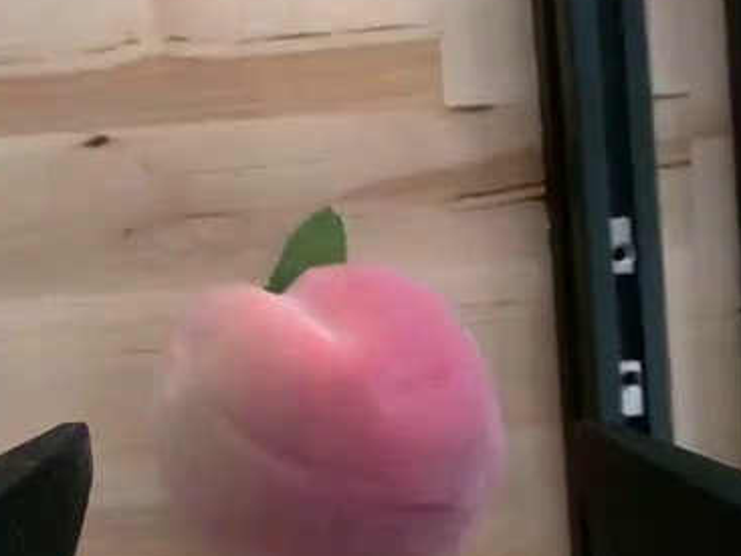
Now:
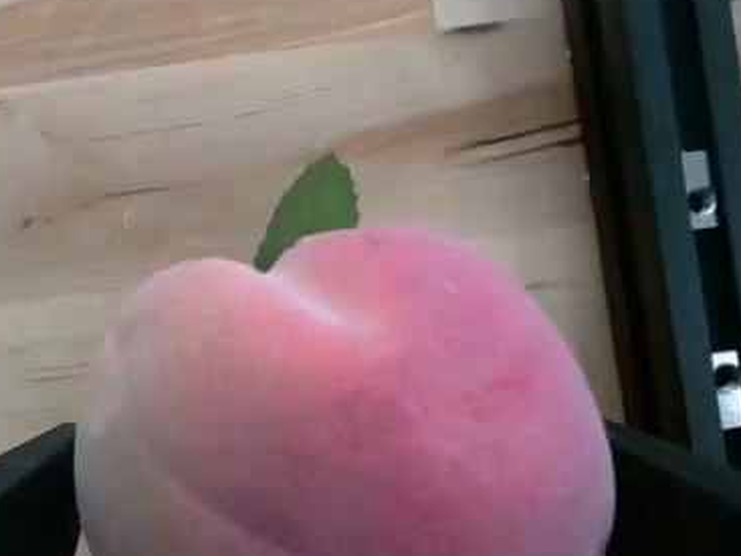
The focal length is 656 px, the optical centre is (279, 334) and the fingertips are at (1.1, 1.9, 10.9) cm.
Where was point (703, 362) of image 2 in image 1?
[613, 367]
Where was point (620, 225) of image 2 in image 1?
[567, 263]
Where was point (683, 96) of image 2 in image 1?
[614, 172]
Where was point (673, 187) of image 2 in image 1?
[602, 241]
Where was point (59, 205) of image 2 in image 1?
[153, 220]
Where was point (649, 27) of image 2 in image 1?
[596, 122]
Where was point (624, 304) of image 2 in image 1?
[566, 320]
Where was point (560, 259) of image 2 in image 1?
[524, 284]
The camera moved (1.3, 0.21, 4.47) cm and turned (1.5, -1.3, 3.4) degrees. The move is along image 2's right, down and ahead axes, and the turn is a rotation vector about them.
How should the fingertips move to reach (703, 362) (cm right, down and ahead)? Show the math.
In image 1: (613, 367)
Lens distortion: small
With the camera's turn undone = (613, 367) rotated by (-1.5, 1.3, -3.4) degrees = (634, 364)
Parallax in x = 634 − 703 = -69 px
Pixels from centre = 634 − 279 = 355 px
Depth = (focal length × move right − pixels from centre × move ahead) ÷ parallax = (656 × 1.3 − 355 × 4.47) ÷ (-69) = (852.8 − 1586.85) ÷ (-69) = -734.05 ÷ (-69) = 10.6 cm
Right of the camera = (x − centre x) × depth ÷ focal length = (703 − 279) × 10.6 ÷ 656 = 6.9 cm
Down from the camera = (y − centre y) × depth ÷ focal length = (362 − 334) × 10.6 ÷ 656 = 0.5 cm
From the fingertips = (right, down, depth) − fingertips = (6.9, 0.5, 10.6) − (1.1, 1.9, 10.9) = (5.8, -1.4, -0.3) cm
Between the fingers? no
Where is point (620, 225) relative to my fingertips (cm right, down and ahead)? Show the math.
In image 1: (567, 263)
Lens distortion: small
With the camera's turn undone = (567, 263) rotated by (-1.5, 1.3, -3.4) degrees = (580, 262)
Parallax in x = 580 − 620 = -40 px
Pixels from centre = 580 − 279 = 301 px
Depth = (focal length × move right − pixels from centre × move ahead) ÷ parallax = (656 × 1.3 − 301 × 4.47) ÷ (-40) = (852.8 − 1345.47) ÷ (-40) = -492.67 ÷ (-40) = 12.3 cm
Right of the camera = (x − centre x) × depth ÷ focal length = (620 − 279) × 12.3 ÷ 656 = 6.4 cm
Down from the camera = (y − centre y) × depth ÷ focal length = (225 − 334) × 12.3 ÷ 656 = -2.0 cm
From the fingertips = (right, down, depth) − fingertips = (6.4, -2.0, 12.3) − (1.1, 1.9, 10.9) = (5.3, -3.9, 1.4) cm
Between the fingers? no
